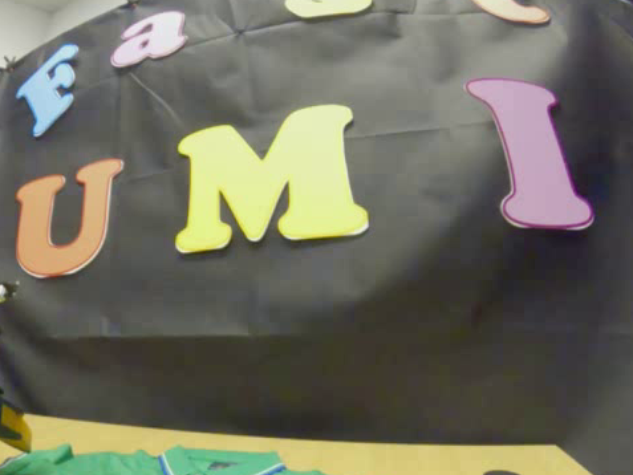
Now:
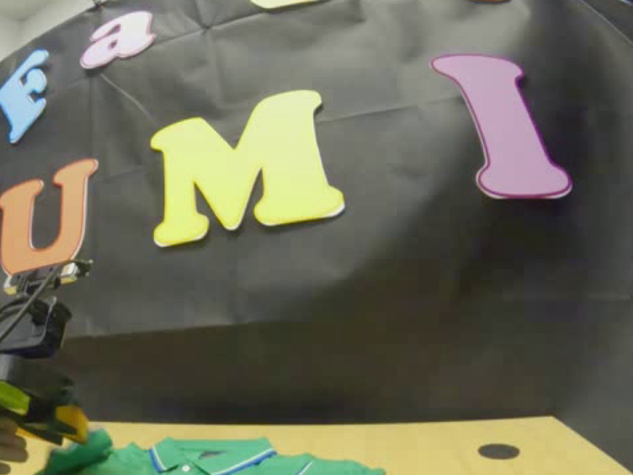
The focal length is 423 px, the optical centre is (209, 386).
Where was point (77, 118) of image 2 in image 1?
[104, 117]
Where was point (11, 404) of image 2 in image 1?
moved
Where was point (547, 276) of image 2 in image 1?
[562, 307]
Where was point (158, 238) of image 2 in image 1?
[180, 244]
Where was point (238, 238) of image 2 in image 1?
[260, 249]
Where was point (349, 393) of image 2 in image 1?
[359, 411]
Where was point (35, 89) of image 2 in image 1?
[62, 84]
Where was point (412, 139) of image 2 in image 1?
[440, 162]
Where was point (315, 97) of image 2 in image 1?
[346, 112]
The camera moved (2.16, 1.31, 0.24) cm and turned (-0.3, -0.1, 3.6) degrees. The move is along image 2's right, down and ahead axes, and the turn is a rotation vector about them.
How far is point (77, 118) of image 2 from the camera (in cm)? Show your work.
In image 1: (104, 117)
Lens distortion: too large to triangulate
Depth ≈ 77.5 cm
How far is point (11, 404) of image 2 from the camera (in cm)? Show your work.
In image 1: it moved, so can't triangulate
Depth ≈ 32.7 cm
